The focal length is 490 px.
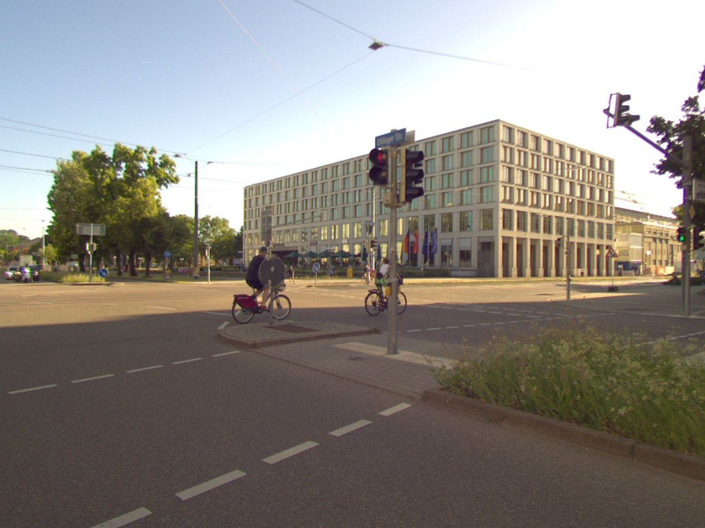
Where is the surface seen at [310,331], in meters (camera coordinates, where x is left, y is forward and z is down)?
(0.85, 10.11, 1.36)

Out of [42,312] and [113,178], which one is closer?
[42,312]

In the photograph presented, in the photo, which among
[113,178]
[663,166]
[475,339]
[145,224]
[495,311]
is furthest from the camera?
[113,178]

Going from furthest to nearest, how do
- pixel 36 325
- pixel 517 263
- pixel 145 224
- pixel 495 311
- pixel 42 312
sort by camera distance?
pixel 517 263 > pixel 145 224 > pixel 495 311 > pixel 42 312 > pixel 36 325

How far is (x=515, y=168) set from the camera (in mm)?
74680

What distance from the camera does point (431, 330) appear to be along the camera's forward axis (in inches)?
447

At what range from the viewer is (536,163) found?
79018 millimetres

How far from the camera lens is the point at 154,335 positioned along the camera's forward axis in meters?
10.2

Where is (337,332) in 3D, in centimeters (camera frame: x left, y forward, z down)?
(30, 981, 133)

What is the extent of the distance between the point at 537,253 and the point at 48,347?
258 feet

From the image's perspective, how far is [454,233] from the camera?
256 feet

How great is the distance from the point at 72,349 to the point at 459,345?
6.89 m

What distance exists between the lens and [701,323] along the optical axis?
15.1 metres

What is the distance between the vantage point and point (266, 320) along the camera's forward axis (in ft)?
40.6

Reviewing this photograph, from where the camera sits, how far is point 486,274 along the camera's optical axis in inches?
3005

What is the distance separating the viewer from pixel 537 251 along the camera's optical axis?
78860 millimetres

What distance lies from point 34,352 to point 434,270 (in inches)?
2528

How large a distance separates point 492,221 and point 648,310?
5438 centimetres

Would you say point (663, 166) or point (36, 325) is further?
point (663, 166)

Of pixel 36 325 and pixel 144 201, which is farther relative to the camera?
pixel 144 201

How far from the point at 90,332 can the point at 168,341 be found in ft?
8.37

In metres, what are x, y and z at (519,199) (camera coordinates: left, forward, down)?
(-25.93, 75.94, -9.65)

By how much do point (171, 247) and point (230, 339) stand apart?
49.2 meters
